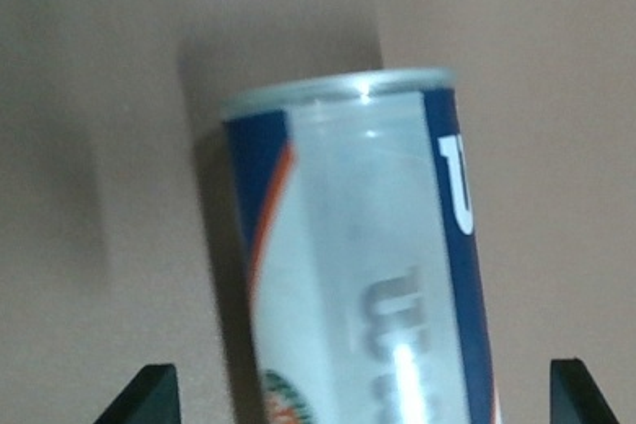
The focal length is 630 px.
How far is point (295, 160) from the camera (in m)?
0.173
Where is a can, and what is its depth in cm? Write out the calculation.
Position in the image: (356, 209)
Edges: (251, 329), (481, 297)
Apparent span = √((481 - 251)² + (329 - 297)²) = 232 px
Actual span ≈ 6.8 cm
Depth = focal length · actual span / apparent span = 630 · 6.8 / 232 = 18.5 cm
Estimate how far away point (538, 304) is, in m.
0.274
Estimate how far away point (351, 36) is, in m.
0.245
